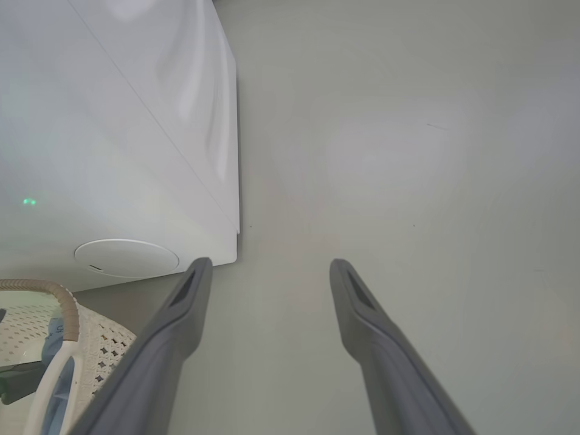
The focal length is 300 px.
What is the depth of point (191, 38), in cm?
36.3
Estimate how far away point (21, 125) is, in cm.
17.3
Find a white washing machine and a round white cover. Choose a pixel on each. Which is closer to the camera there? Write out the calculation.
White washing machine: pixel (56, 152), depth ≈ 19.3 cm
Round white cover: pixel (126, 258), depth ≈ 32.7 cm
Comparison: 19.3 < 32.7
Answer: white washing machine
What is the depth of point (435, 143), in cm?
39.0
